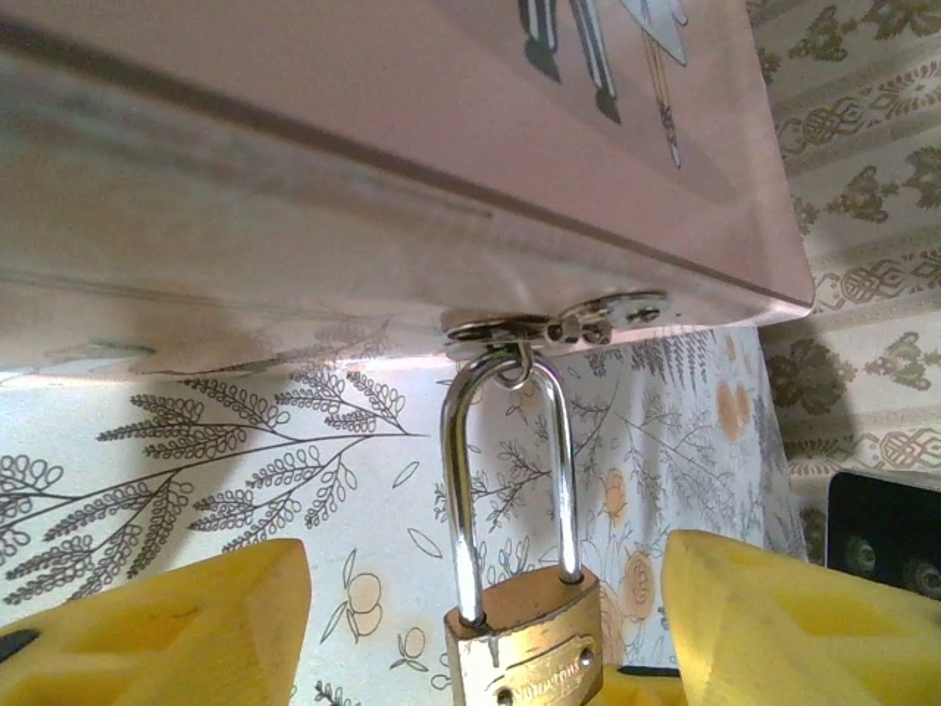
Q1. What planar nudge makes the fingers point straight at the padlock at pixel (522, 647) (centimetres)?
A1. 0.6 to the right; 1.7 down

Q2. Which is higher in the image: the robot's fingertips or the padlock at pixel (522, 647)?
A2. the robot's fingertips

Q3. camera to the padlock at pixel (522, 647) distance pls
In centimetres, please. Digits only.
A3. 9.8

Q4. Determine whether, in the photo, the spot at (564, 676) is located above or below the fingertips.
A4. below

